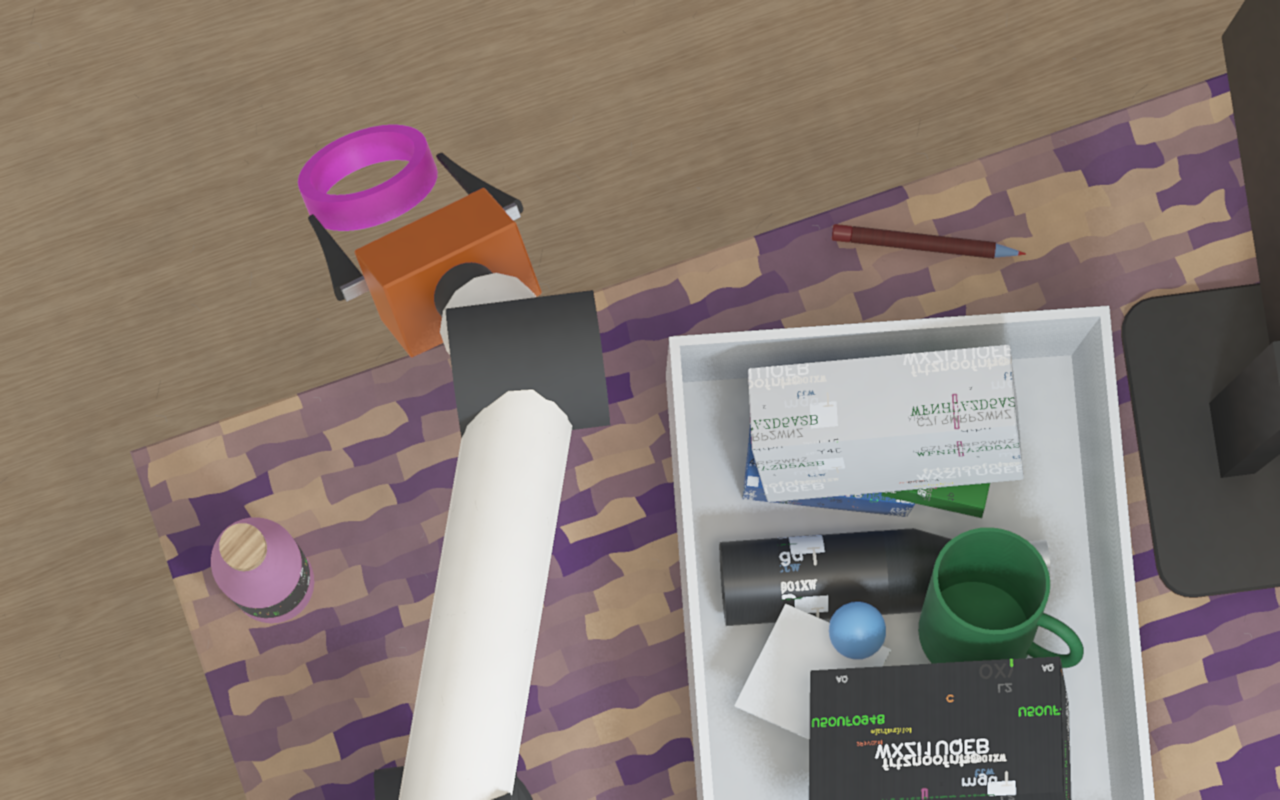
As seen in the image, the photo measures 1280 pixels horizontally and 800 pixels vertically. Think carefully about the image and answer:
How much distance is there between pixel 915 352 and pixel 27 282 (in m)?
1.24

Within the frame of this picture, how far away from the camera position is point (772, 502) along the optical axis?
2.77 meters

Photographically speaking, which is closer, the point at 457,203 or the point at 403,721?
the point at 457,203

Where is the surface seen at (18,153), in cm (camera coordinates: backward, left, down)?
(-370.3, 59.7, -23.7)

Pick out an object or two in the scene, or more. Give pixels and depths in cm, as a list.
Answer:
- box (885, 423): 258.0 cm

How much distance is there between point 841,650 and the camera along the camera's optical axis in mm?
2659

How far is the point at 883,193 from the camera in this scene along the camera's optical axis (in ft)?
9.21

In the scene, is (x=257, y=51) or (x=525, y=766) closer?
(x=525, y=766)

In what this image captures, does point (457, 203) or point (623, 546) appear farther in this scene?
point (623, 546)

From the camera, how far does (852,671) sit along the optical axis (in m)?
2.61

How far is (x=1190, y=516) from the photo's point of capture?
9.071 ft

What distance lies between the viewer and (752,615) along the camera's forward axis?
2713mm

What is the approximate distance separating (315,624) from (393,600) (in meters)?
0.06

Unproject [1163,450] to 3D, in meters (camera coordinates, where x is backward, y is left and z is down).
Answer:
(-2.772, -0.376, 0.036)

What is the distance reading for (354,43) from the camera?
146.51 inches

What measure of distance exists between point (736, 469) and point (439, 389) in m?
0.22

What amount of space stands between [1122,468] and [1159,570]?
0.577ft

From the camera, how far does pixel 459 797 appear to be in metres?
2.29
